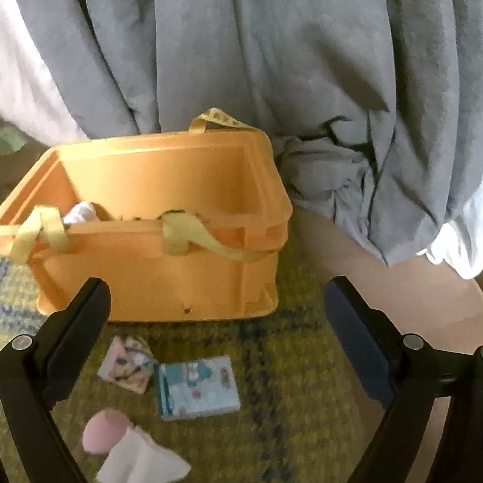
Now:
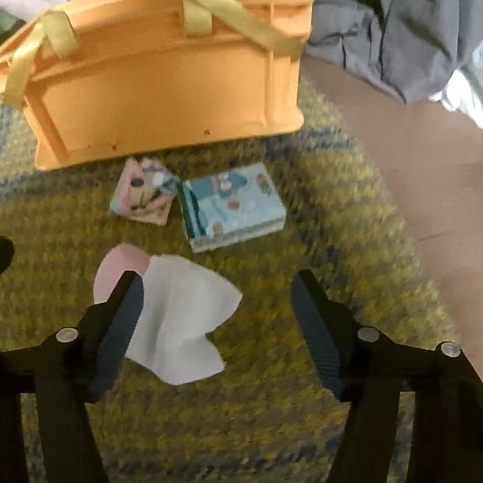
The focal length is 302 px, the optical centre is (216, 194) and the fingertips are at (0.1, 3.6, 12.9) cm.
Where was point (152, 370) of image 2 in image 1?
out of view
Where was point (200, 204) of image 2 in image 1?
[170, 389]
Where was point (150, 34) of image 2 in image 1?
[133, 244]
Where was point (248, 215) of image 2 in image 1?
[208, 404]
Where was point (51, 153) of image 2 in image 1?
[50, 303]
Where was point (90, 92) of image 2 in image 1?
[84, 269]
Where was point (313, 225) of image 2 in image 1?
[267, 407]
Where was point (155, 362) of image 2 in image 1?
out of view
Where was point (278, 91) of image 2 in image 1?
[253, 284]
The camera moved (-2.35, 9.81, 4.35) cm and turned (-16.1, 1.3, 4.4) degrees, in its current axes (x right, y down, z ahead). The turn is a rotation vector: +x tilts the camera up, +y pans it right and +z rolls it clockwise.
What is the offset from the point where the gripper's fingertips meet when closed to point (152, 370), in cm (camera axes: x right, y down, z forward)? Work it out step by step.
Match in image 1: out of view, so can't triangulate
Estimated depth ≈ 15.4 cm
Right of the camera ≈ -3.8 cm
Down from the camera ≈ 10.4 cm
From the fingertips = (right, down, depth) - fingertips = (-3.8, 10.4, 15.4) - (0.1, 3.6, 12.9) = (-3.9, 6.8, 2.5) cm
Between the fingers? no
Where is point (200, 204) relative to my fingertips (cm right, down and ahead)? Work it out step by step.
Match in image 1: (170, 389)
Lens distortion: too large to triangulate
Estimated depth ≈ 21.5 cm
Right of the camera = (x - centre x) · depth / focal length = (200 - 216) · 21.5 / 302 = -1.1 cm
Down from the camera = (y - centre y) · depth / focal length = (204 - 194) · 21.5 / 302 = 0.7 cm
From the fingertips = (right, down, depth) - fingertips = (-1.1, 0.7, 21.5) - (0.1, 3.6, 12.9) = (-1.2, -2.9, 8.6) cm
Between the fingers? no
